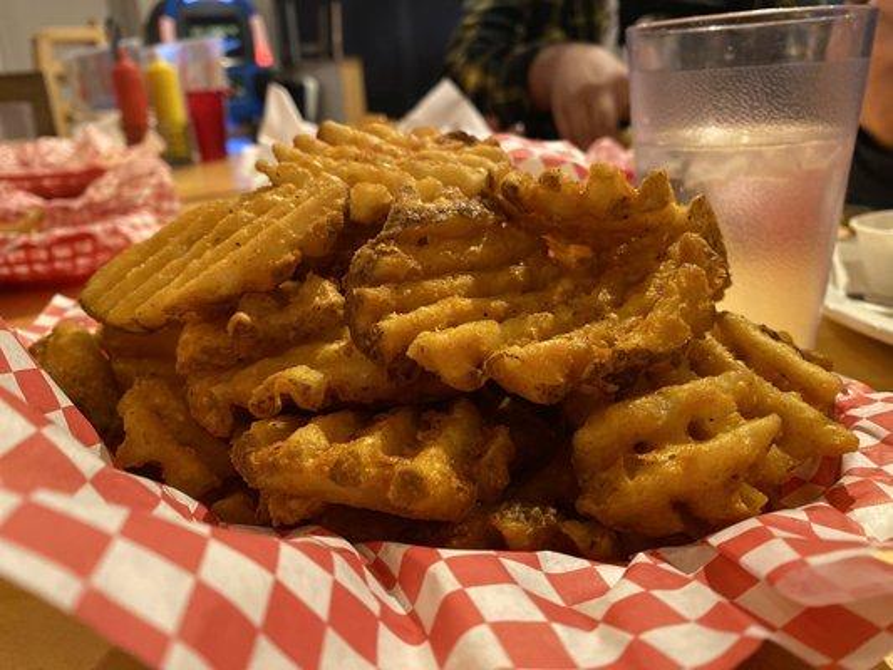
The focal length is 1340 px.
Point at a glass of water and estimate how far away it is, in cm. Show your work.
Pixel: (758, 139)
Edge pixels: (734, 15), (801, 344)
Size in pixels = sqrt((801 - 734)^2 + (344 - 15)^2) = 336 px
Actual size: about 10.6 cm
Distance = focal length * actual size / size in pixels = 1340 * 10.6 / 336 = 42.3 cm
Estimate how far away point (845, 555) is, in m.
0.314
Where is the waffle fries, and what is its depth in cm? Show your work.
Pixel: (444, 357)
Edge pixels: (42, 344), (833, 397)
Size in pixels = sqrt((833 - 42)^2 + (397 - 344)^2) = 793 px
Actual size: about 20.6 cm
Distance = focal length * actual size / size in pixels = 1340 * 20.6 / 793 = 34.8 cm
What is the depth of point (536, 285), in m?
0.352
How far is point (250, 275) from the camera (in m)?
0.351
